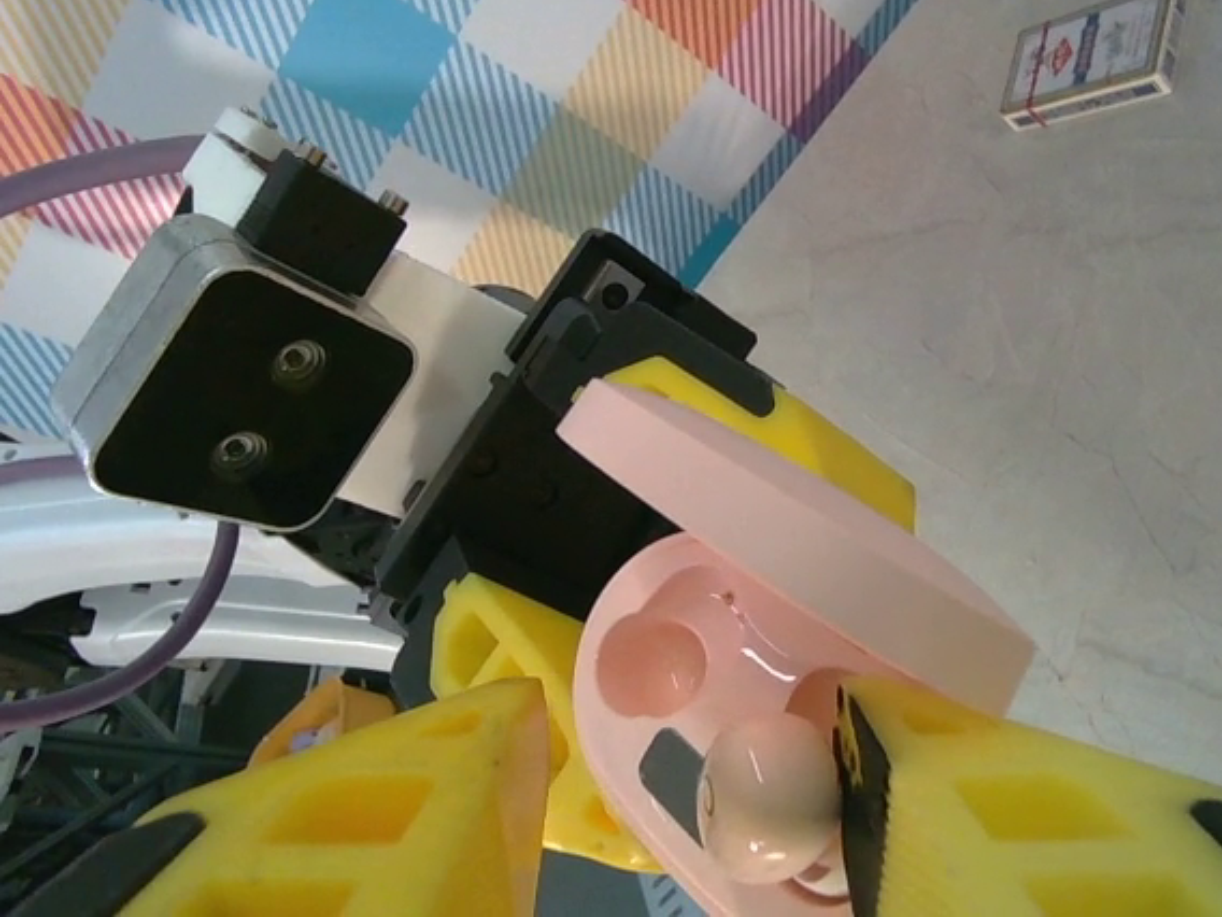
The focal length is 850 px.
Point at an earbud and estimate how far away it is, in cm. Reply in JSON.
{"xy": [766, 788], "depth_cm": 8.7}
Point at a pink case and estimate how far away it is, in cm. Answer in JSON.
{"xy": [786, 588], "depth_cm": 7.5}
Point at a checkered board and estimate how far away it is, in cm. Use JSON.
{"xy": [551, 61], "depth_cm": 61.9}
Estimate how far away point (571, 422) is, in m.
0.094
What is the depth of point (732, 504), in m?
0.079
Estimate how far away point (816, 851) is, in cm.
8.7
